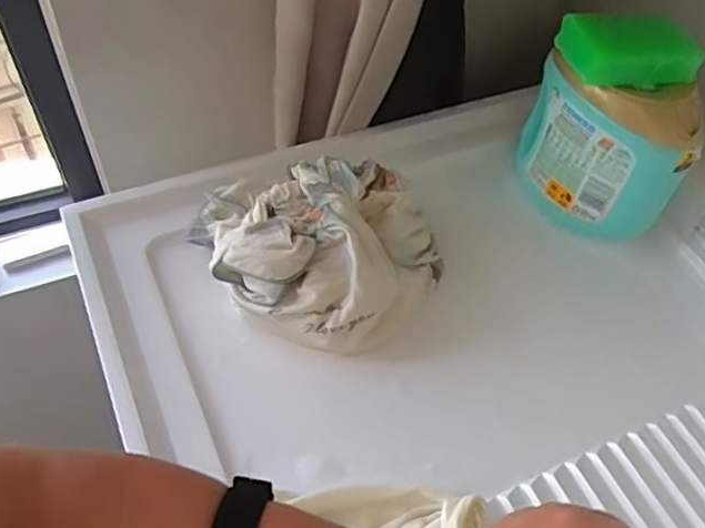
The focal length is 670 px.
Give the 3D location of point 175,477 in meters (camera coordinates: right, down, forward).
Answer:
(-0.083, 0.101, 0.318)

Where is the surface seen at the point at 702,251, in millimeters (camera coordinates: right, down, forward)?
(345, -13, 646)

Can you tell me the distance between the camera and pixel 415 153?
0.725 m

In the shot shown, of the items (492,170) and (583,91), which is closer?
(583,91)

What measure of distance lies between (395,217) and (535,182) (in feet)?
0.586

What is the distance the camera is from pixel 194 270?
2.047 ft

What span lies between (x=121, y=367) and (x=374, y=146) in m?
0.337

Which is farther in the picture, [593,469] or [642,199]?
[642,199]

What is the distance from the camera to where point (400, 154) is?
717 millimetres

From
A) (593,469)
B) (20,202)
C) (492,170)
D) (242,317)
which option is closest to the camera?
(593,469)

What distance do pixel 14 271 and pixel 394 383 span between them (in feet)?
1.747

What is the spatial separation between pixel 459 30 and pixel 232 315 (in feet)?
1.232

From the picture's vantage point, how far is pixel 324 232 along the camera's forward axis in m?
0.535

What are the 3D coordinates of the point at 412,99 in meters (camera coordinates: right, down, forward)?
(0.066, -0.181, 0.730)

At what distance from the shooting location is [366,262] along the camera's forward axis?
537 mm

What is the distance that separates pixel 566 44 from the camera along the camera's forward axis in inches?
22.59

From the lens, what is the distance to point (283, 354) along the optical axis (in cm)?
56.2

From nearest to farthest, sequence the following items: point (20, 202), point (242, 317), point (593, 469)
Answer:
point (593, 469)
point (242, 317)
point (20, 202)

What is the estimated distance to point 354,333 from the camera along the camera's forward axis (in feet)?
1.769

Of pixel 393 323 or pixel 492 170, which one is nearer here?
pixel 393 323

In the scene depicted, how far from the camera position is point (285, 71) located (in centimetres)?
67.6

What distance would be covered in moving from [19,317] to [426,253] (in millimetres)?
519

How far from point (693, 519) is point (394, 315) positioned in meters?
0.282
